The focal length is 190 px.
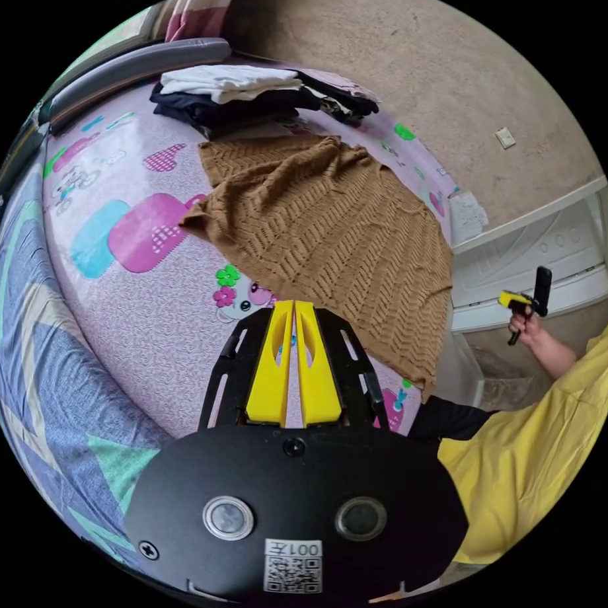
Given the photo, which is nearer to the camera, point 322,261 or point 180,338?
point 180,338

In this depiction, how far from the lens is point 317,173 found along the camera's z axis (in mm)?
383

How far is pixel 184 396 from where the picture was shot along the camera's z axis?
0.209 m

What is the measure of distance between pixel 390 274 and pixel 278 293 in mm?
270

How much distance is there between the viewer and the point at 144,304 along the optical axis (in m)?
0.209

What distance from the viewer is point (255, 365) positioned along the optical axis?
0.078 meters

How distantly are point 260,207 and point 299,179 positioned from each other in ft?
0.429

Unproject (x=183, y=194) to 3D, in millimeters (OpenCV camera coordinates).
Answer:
(-216, -197, 258)

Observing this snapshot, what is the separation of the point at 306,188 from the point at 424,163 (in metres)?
1.028

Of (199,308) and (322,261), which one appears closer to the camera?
(199,308)

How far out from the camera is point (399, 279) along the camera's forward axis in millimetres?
411

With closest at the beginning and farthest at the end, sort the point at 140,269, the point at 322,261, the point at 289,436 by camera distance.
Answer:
the point at 289,436 < the point at 140,269 < the point at 322,261

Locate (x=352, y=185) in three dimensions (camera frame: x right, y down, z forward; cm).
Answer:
(13.0, -31.6, 42.9)

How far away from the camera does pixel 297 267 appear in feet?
1.031

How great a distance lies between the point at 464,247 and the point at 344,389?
5.281ft

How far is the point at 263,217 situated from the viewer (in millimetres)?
308

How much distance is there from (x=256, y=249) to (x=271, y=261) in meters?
0.032

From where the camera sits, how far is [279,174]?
314 millimetres

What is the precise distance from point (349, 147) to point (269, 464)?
752mm

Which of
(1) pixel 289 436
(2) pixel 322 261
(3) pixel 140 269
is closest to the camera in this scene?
(1) pixel 289 436

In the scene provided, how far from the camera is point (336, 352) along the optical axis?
0.286ft

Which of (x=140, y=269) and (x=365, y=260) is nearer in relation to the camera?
(x=140, y=269)

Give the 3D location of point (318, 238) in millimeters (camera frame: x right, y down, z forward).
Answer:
(29, -125, 346)
